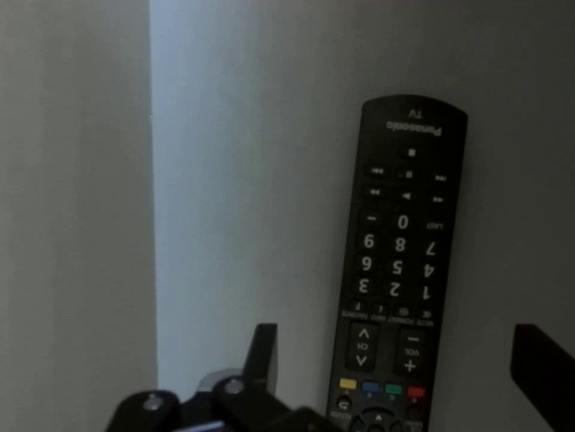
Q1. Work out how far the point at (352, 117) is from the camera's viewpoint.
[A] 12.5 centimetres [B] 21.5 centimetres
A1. B

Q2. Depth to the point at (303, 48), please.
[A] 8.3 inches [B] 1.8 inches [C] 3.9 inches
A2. A

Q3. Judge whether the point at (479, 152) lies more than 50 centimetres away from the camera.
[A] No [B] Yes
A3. A

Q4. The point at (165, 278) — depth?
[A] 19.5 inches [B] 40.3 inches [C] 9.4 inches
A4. C

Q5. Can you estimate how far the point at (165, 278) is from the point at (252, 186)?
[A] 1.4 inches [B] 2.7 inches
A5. B

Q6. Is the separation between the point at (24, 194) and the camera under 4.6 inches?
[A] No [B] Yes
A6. A

